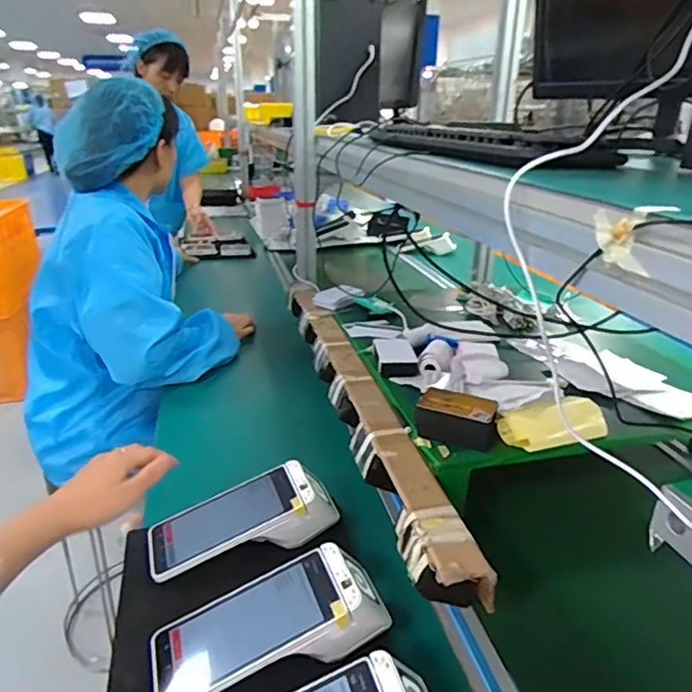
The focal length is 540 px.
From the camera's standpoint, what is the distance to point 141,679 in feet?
1.510

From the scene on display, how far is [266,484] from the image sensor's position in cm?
62.7

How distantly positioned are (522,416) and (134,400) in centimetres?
72.8

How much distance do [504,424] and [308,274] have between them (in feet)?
2.274

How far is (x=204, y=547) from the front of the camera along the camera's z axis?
22.57 inches

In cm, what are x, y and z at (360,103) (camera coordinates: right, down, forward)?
(3.6, -60.8, 135.1)

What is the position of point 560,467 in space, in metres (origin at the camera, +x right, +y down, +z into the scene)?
(0.299, 0.169, 0.750)

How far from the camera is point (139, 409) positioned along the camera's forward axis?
1.042 metres

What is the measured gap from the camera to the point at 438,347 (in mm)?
806

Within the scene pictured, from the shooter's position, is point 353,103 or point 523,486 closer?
point 523,486

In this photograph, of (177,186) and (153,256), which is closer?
(153,256)

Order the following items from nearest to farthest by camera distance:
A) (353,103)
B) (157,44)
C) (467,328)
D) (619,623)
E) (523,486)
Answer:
(619,623)
(523,486)
(467,328)
(353,103)
(157,44)

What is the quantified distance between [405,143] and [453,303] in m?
0.488

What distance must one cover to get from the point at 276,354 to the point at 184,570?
0.634 metres

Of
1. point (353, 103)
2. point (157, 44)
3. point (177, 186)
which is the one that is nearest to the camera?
point (353, 103)

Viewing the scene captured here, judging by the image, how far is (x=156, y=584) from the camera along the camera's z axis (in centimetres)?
55.4

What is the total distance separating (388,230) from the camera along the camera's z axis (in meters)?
1.939

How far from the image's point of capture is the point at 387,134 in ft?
2.432

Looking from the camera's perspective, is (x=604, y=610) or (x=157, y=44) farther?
(x=157, y=44)

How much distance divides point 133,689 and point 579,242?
1.668 feet

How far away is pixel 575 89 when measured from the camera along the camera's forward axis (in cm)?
72.9

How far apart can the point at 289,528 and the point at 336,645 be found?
144 mm

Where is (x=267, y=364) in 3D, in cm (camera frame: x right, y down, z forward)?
(-16.8, 3.9, 114.7)
